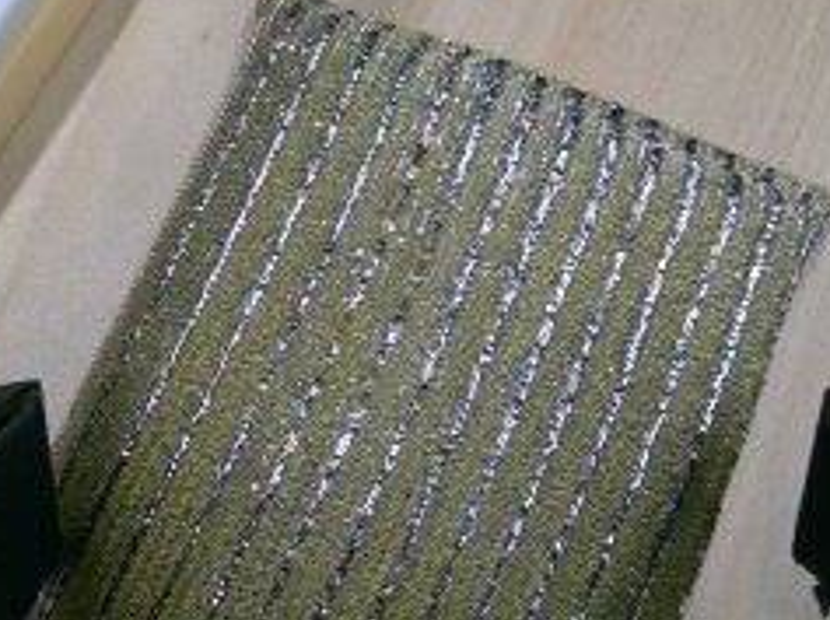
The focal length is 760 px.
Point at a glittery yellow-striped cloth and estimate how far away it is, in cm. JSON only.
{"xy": [400, 446], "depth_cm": 10.1}
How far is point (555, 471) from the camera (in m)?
0.11
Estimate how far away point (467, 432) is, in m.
0.11
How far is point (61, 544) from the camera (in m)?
0.09
